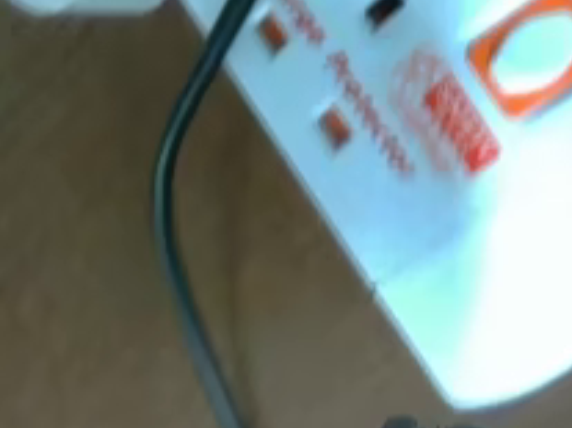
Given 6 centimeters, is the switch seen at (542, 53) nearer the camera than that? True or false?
false
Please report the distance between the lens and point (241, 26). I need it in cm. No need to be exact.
18 centimeters
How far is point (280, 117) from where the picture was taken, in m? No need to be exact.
0.18 meters
